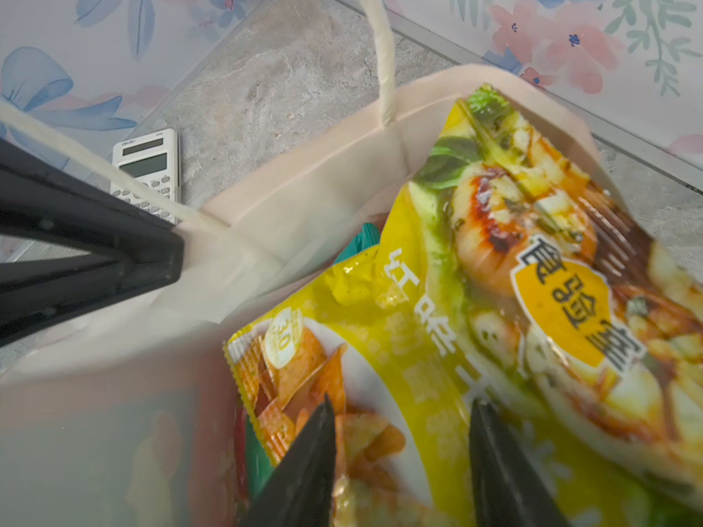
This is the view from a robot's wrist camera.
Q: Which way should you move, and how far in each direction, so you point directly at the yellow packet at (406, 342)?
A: 2mm right and 12mm up
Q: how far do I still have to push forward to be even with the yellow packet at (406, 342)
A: about 15mm
